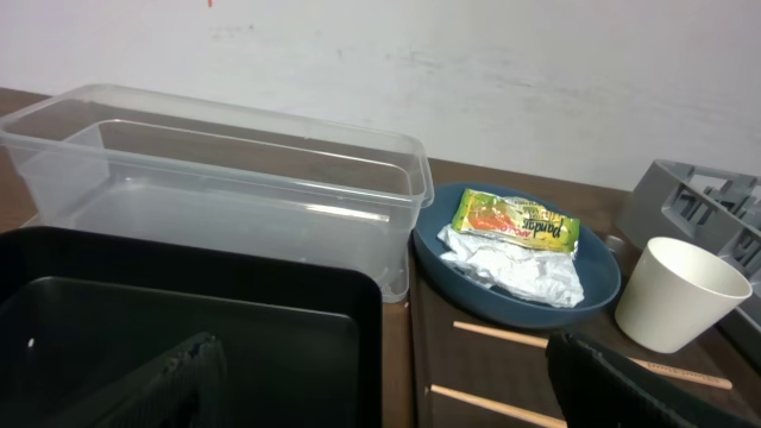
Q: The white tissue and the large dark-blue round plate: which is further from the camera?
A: the white tissue
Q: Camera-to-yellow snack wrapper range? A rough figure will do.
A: 0.44 meters
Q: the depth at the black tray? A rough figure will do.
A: 0.29 meters
